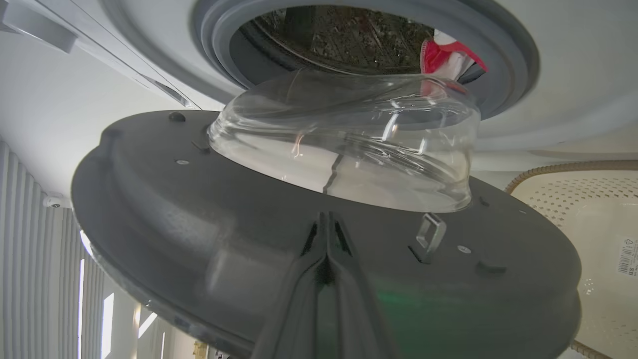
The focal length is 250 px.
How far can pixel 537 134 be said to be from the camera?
1.033 feet

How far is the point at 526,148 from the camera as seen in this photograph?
1.170 feet

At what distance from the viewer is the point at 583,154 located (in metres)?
0.31

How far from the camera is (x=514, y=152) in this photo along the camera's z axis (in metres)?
0.38
